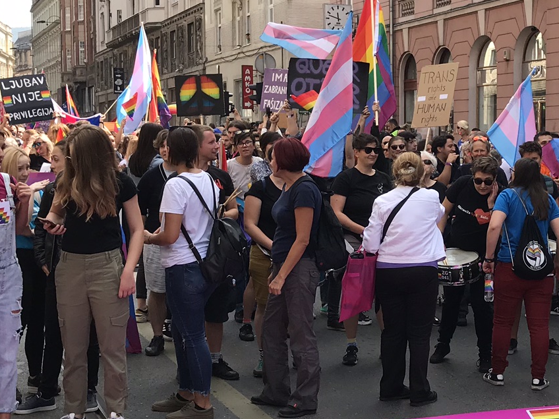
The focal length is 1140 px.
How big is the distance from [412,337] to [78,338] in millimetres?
2190

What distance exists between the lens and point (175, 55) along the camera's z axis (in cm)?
6289

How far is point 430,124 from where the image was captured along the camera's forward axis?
17036 mm

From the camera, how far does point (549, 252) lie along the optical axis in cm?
782

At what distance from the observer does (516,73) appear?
26.6 meters

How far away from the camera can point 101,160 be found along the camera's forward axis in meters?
6.45

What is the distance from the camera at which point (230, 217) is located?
24.9ft

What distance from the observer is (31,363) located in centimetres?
791

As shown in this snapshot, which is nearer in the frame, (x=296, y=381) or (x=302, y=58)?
(x=296, y=381)

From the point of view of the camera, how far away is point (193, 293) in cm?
709

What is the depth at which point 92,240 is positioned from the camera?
21.5 feet

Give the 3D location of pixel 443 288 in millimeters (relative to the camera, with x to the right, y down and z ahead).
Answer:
(1406, 676, 9729)

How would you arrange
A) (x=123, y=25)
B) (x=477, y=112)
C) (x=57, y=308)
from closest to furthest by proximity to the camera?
(x=57, y=308), (x=477, y=112), (x=123, y=25)

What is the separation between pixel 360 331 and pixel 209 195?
3.60m

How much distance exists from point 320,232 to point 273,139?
17.3ft

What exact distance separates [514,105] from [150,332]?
14.6ft

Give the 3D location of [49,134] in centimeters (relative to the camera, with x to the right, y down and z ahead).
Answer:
(-343, -113, 1796)

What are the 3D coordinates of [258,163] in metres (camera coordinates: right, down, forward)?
(-0.19, -0.43, 10.99)

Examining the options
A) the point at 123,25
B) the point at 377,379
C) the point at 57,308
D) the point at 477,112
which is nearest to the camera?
the point at 57,308

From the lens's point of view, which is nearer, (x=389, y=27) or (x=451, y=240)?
(x=451, y=240)

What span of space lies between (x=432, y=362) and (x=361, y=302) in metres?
1.38

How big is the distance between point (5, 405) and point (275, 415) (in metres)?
1.63

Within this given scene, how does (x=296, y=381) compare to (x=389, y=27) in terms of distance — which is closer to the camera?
(x=296, y=381)
